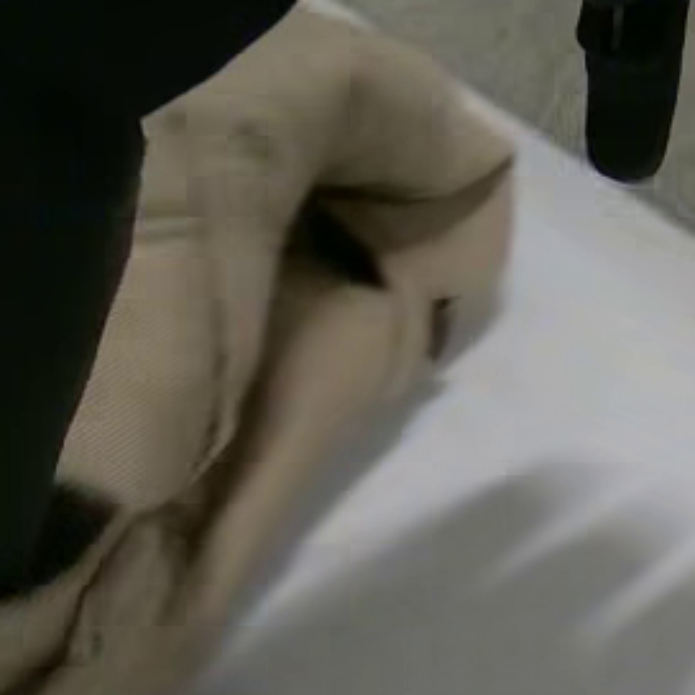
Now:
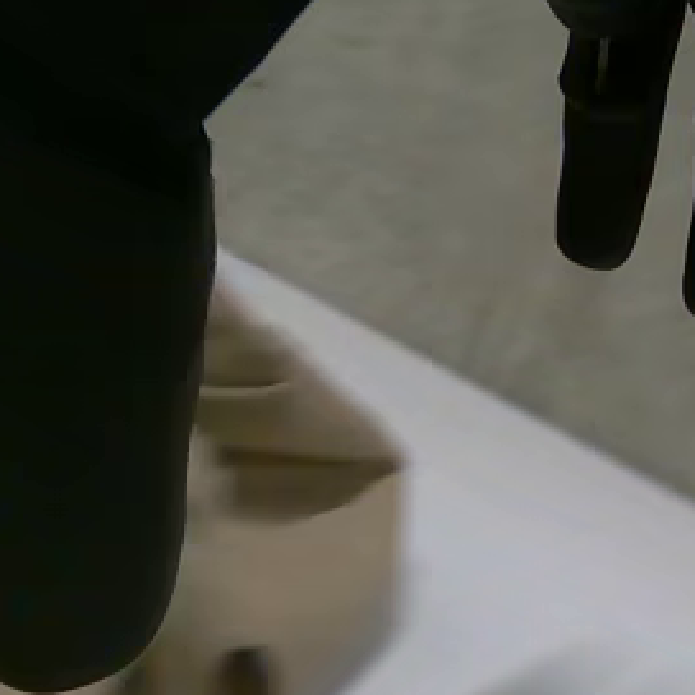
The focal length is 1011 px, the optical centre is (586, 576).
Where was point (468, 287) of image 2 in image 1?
[537, 34]
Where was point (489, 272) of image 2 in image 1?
[558, 20]
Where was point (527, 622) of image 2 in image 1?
[594, 324]
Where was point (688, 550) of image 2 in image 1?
out of view
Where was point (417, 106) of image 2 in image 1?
out of view
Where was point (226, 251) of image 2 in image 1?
out of view
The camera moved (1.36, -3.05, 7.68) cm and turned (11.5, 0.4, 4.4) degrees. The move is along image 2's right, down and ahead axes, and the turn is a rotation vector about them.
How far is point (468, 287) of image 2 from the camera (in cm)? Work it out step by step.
In image 1: (537, 34)
Lens distortion: small
With the camera's turn undone = (537, 34) rotated by (-11.5, -0.4, -4.4) degrees = (503, 277)
Disparity in x = 503 - 468 = 35 px
Pixels from centre = 503 - 586 = -83 px
Depth = (focal length × move right - pixels from centre × move ahead) / disparity = (1011 × 1.36 - (-83) × 7.68) / 35 = (1374.96 - (-637.44)) / 35 = 2012.4 / 35 = 57.5 cm
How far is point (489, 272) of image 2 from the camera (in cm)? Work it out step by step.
In image 1: (558, 20)
Lens distortion: too large to triangulate
Estimated depth ≈ 57.1 cm
